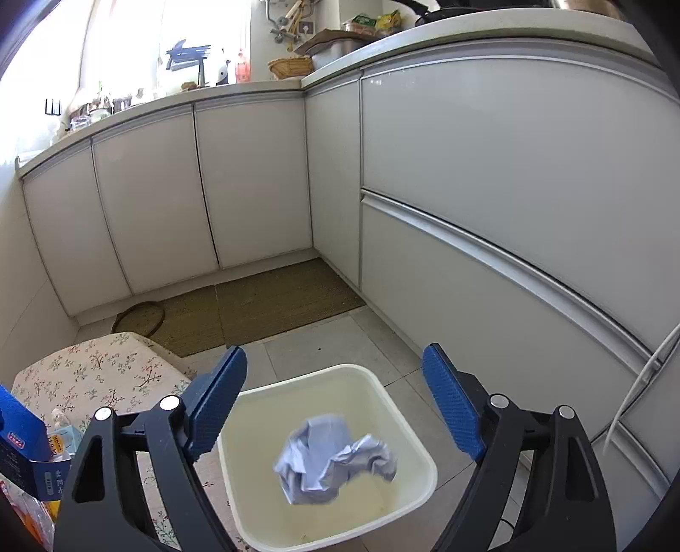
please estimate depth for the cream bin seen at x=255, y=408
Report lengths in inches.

12.5 inches

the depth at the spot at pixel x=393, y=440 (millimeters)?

298 millimeters

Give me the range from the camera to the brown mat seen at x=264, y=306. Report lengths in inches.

35.5 inches

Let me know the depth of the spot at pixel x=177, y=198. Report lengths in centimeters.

76.3 centimeters

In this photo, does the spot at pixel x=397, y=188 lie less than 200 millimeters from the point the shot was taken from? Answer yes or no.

no

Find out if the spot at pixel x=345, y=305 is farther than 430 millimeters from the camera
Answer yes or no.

yes

